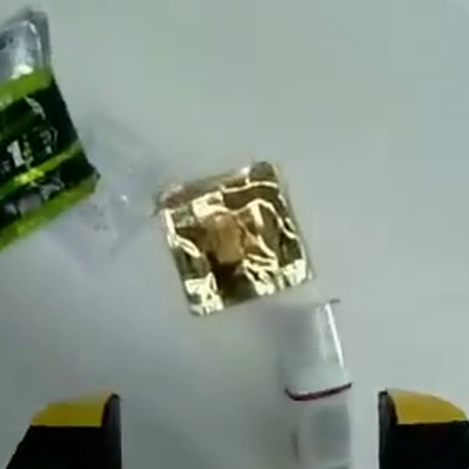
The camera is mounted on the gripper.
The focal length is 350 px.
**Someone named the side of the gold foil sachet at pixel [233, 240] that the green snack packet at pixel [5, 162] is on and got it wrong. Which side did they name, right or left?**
right

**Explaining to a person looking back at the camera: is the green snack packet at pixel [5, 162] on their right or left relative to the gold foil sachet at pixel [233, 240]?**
right

